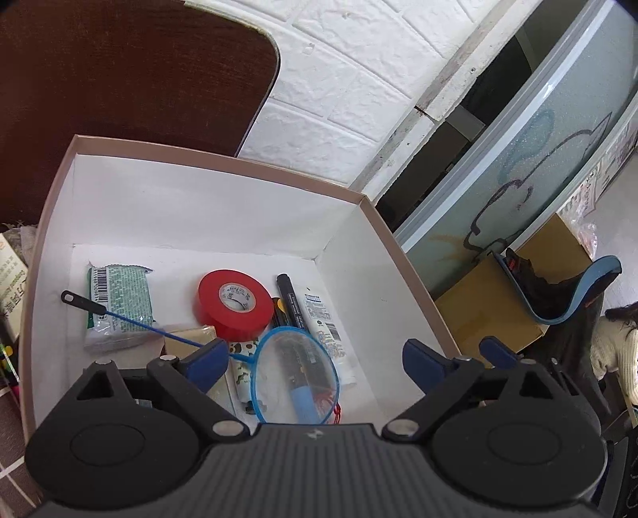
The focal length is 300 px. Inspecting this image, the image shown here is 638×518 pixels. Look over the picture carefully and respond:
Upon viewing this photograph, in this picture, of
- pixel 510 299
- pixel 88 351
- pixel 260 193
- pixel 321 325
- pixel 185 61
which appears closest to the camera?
pixel 185 61

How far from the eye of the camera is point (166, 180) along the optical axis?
213 mm

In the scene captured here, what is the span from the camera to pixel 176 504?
0.109 feet

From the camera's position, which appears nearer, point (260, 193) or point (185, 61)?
point (185, 61)

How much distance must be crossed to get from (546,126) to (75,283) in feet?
2.671

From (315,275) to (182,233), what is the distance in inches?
7.15

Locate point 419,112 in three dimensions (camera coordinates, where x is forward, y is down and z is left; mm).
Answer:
(329, -204, -136)

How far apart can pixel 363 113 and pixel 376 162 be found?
0.082m

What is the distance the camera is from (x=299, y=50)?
22.2 cm

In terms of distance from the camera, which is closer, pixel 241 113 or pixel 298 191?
pixel 241 113

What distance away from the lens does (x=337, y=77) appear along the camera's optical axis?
26.4cm

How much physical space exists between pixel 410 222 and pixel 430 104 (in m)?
0.253

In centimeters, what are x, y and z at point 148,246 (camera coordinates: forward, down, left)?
(26.3, -2.4, 16.6)

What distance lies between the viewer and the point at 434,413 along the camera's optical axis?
0.061 metres

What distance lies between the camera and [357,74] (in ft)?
0.876

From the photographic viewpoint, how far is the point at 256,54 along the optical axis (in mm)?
172

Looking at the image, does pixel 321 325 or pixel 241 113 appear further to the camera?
pixel 321 325

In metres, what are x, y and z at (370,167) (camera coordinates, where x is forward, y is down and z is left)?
(0.392, -0.144, -0.078)

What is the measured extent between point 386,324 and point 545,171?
0.751 metres

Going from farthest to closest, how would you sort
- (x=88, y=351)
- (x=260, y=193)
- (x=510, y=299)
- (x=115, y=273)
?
(x=510, y=299) → (x=260, y=193) → (x=115, y=273) → (x=88, y=351)

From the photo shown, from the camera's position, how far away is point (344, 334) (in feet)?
1.148

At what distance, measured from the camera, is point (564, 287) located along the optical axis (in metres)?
0.661

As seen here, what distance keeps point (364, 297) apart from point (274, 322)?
108 mm
